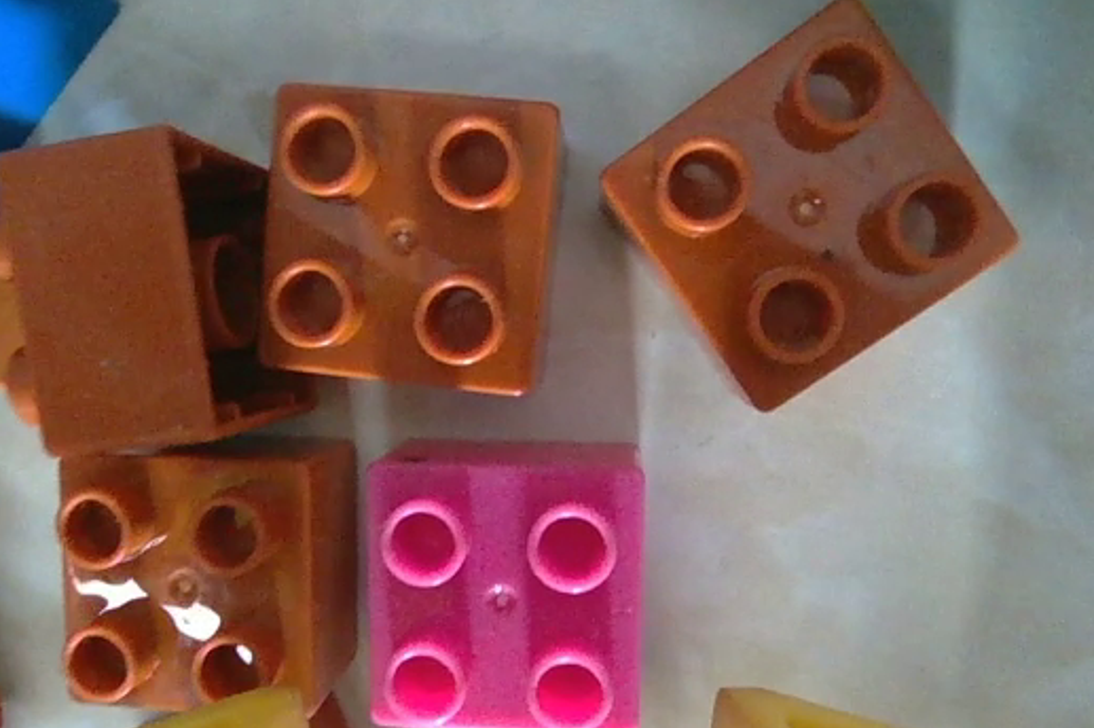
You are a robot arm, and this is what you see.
Question: What's the length of the vector from the orange-brown brick at x=206, y=559 to the orange-brown lego at x=809, y=204?
Answer: About 7.5 centimetres.

Question: Measure the width of the orange-brown lego at x=809, y=204 from the image.
Answer: About 3.1 centimetres.

Question: I'd like the distance from the camera to the orange-brown lego at x=809, y=204.
Answer: About 8.5 centimetres.

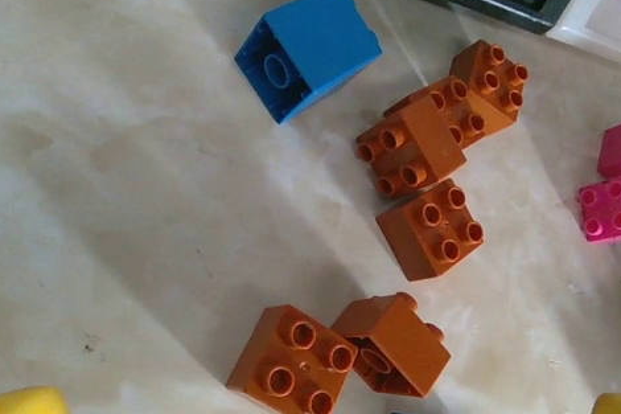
Question: Measure the width of the small orange brick at x=402, y=359 from the image.
Answer: About 4.1 centimetres.

Question: I'd like the distance from the camera to the small orange brick at x=402, y=359.
Answer: About 17.5 centimetres.

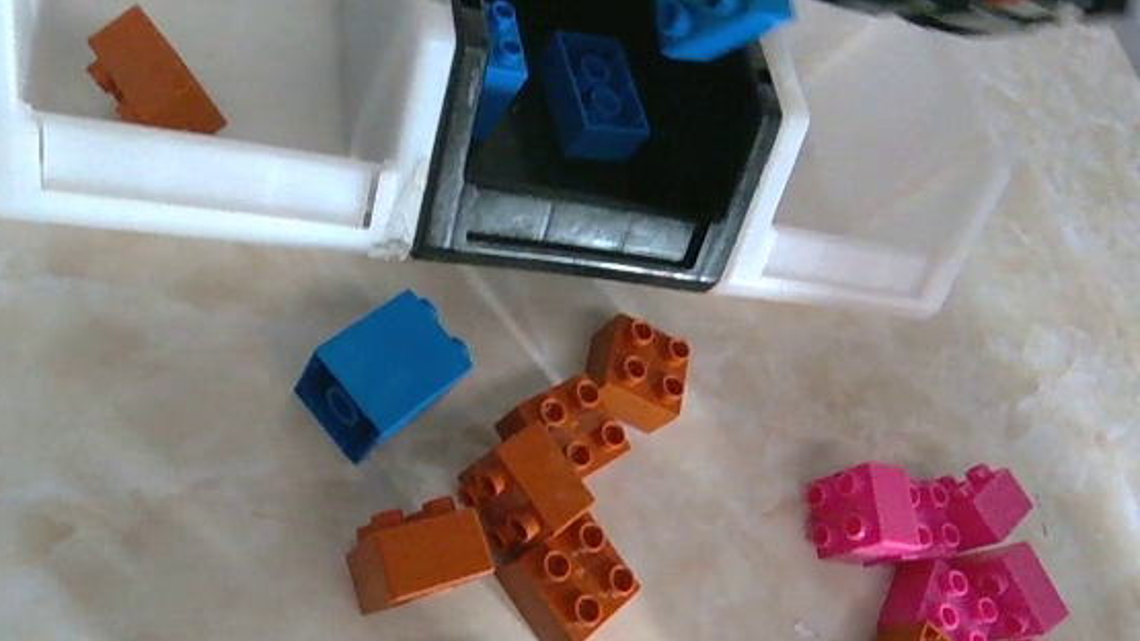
Question: Measure the width of the blue plastic brick at x=393, y=362 from the image.
Answer: About 3.3 centimetres.

Question: I'd like the distance from the camera to the blue plastic brick at x=393, y=362.
Answer: About 23.7 centimetres.

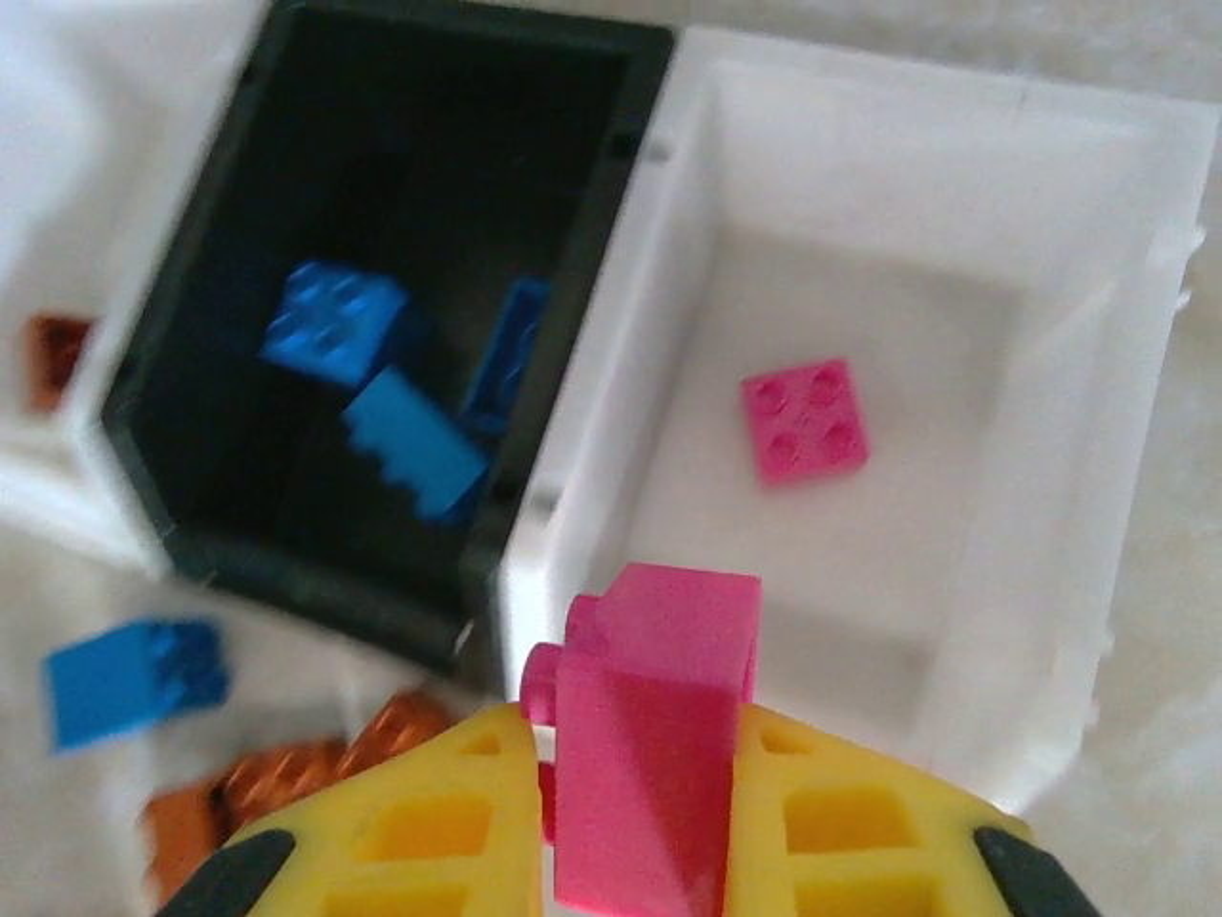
Question: Measure the width of the blue brick at x=346, y=319 from the image.
Answer: About 4.4 centimetres.

Question: I'd like the distance from the camera to the blue lego at x=117, y=682.
Answer: About 23.4 centimetres.

